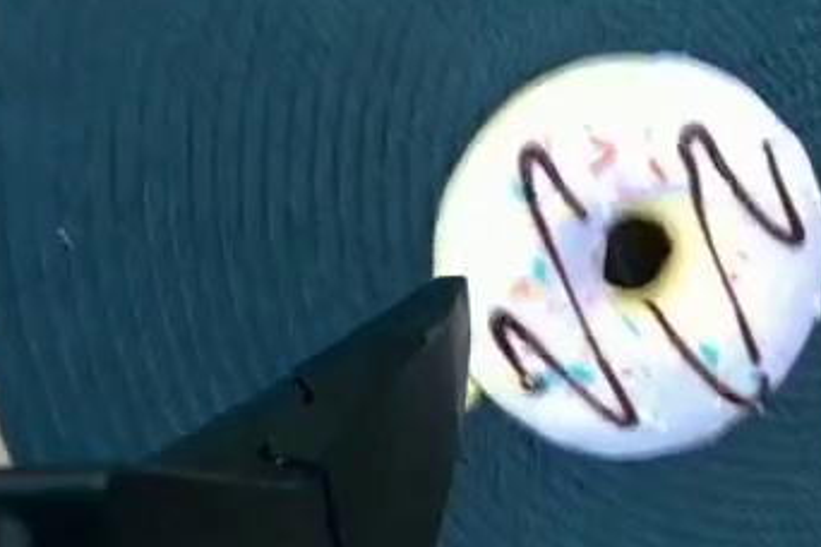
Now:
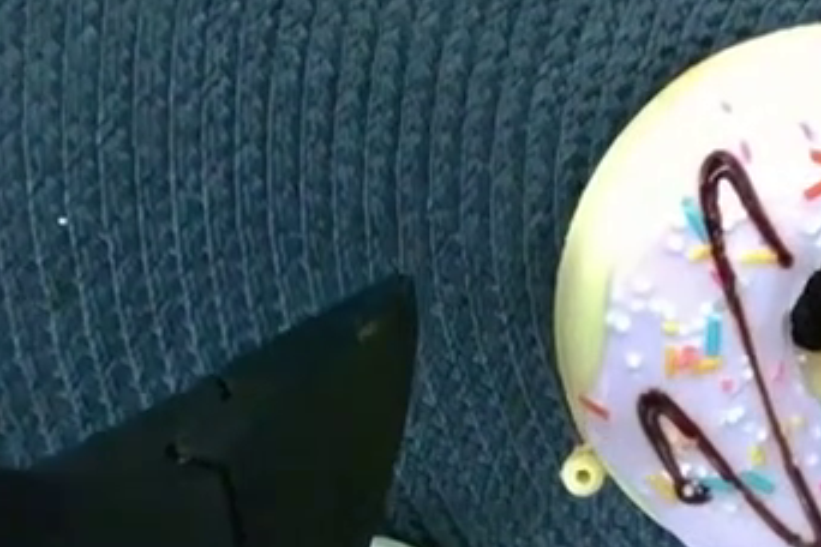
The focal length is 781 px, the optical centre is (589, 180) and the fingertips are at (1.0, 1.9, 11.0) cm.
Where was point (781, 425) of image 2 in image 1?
[592, 331]
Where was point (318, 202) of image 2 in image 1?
[257, 209]
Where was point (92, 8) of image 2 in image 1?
[84, 77]
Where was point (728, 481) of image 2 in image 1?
[557, 372]
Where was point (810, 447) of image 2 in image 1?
[613, 346]
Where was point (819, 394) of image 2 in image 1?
[621, 311]
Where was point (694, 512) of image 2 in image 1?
[536, 398]
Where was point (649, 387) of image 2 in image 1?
[495, 306]
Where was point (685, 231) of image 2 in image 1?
[512, 198]
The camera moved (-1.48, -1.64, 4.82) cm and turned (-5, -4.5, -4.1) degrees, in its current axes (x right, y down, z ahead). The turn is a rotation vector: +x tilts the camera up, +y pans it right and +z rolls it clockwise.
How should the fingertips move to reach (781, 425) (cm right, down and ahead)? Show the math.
Same point in image 1: (592, 331)
Lens distortion: small
With the camera's turn undone = (592, 331) rotated by (5, 4.5, 4.1) degrees = (645, 264)
Shift in y = 264 − 425 = -161 px
Pixels from centre = 264 − 180 = 84 px
Depth = (focal length × move down − pixels from centre × move ahead) / shift = (781 × (-1.64) − 84 × 4.82) / (-161) = (-1280.84 − 404.88) / (-161) = -1685.72 / (-161) = 10.5 cm
Right of the camera = (x − centre x) × depth / focal length = (781 − 589) × 10.5 / 781 = 2.6 cm
Down from the camera = (y − centre y) × depth / focal length = (425 − 180) × 10.5 / 781 = 3.3 cm
From the fingertips = (right, down, depth) − fingertips = (2.6, 3.3, 10.5) − (1.0, 1.9, 11.0) = (1.6, 1.4, -0.5) cm
Between the fingers? maybe
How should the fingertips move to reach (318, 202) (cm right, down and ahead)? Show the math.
Same point in image 1: (257, 209)
Lens distortion: small
With the camera's turn undone = (257, 209) rotated by (5, 4.5, 4.1) degrees = (328, 120)
Shift in y = 120 − 202 = -82 px
Pixels from centre = 120 − 180 = -60 px
Depth = (focal length × move down − pixels from centre × move ahead) / shift = (781 × (-1.64) − (-60) × 4.82) / (-82) = (-1280.84 − (-289.2)) / (-82) = -991.64 / (-82) = 12.1 cm
Right of the camera = (x − centre x) × depth / focal length = (318 − 589) × 12.1 / 781 = -4.2 cm
Down from the camera = (y − centre y) × depth / focal length = (202 − 180) × 12.1 / 781 = 0.3 cm
From the fingertips = (right, down, depth) − fingertips = (-4.2, 0.3, 12.1) − (1.0, 1.9, 11.0) = (-5.2, -1.6, 1.1) cm
Between the fingers? no
